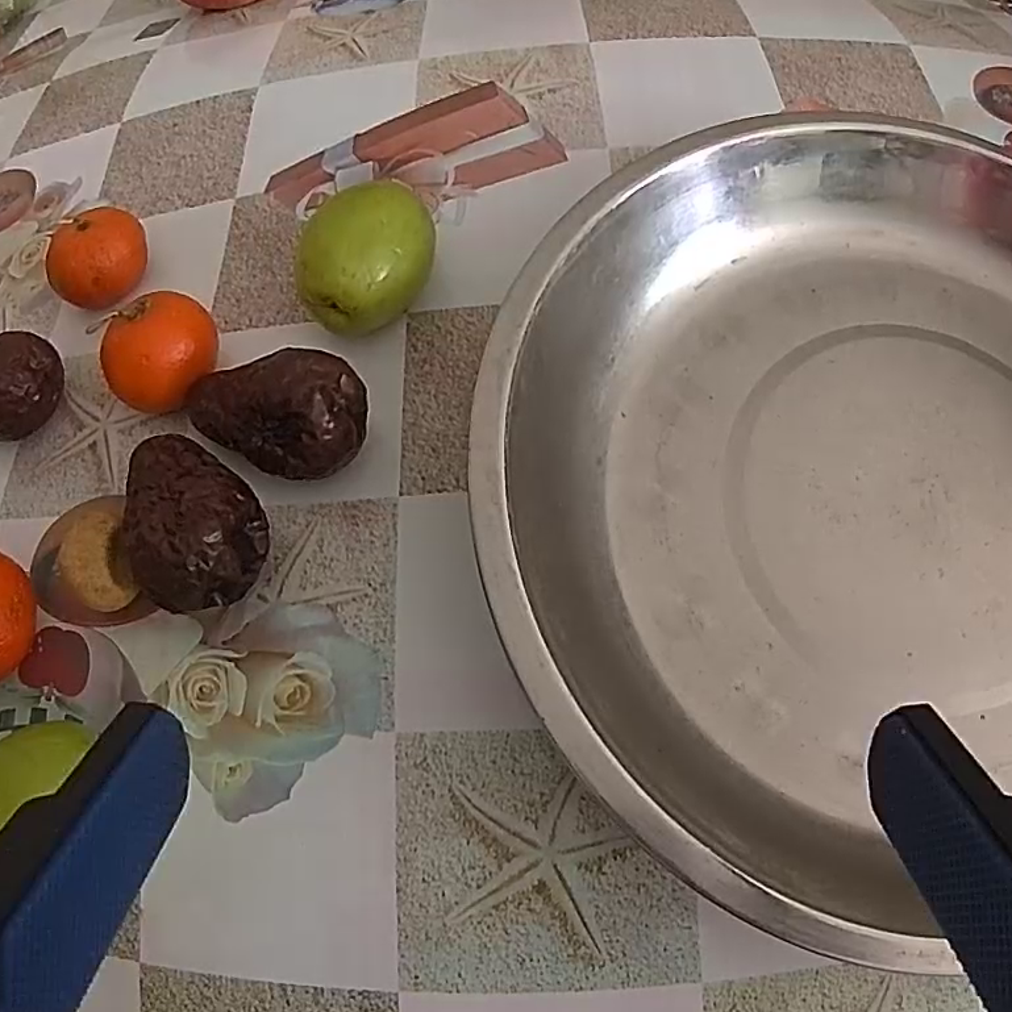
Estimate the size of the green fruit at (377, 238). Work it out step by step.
Real size ≈ 4.4 cm
Edge pixels: (314, 319), (414, 193)
Size in pixels = √((414 − 314)² + (319 − 193)²) = 161 px
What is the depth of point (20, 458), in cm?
22.0
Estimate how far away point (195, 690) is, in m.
0.183
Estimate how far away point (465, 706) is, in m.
0.178
